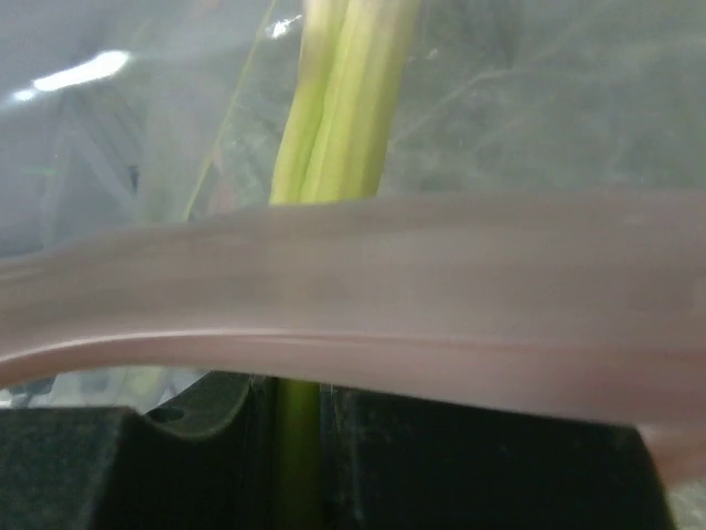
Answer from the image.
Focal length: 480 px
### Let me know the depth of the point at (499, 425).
0.033 meters

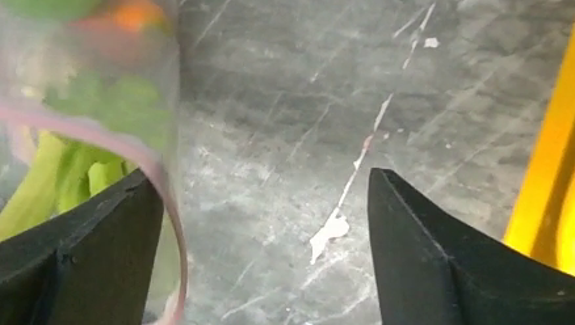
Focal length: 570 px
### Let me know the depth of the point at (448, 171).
0.328 meters

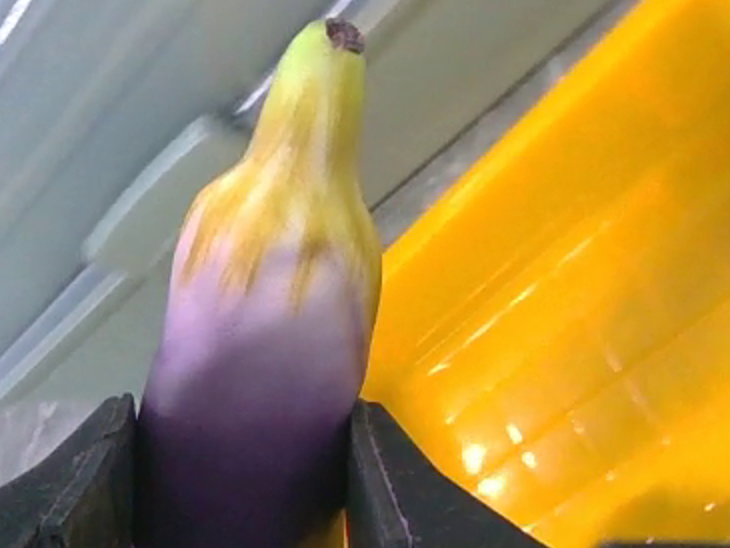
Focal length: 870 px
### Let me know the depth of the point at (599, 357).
0.346 meters

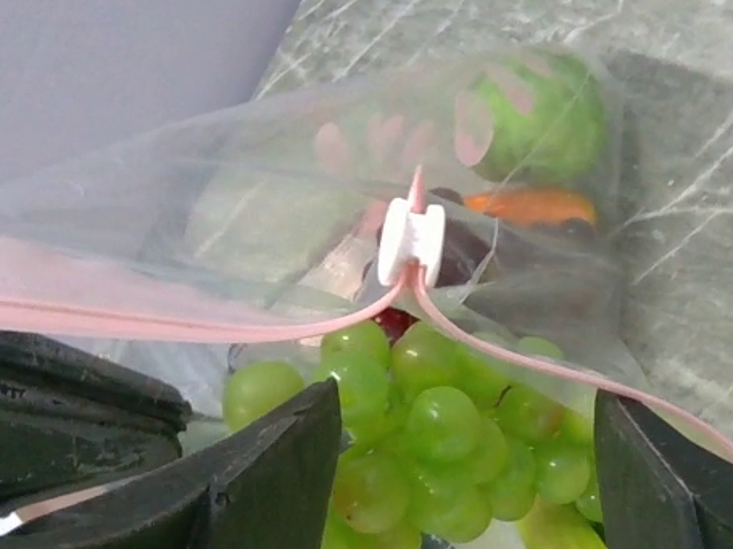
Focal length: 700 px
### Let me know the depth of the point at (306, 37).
0.565 meters

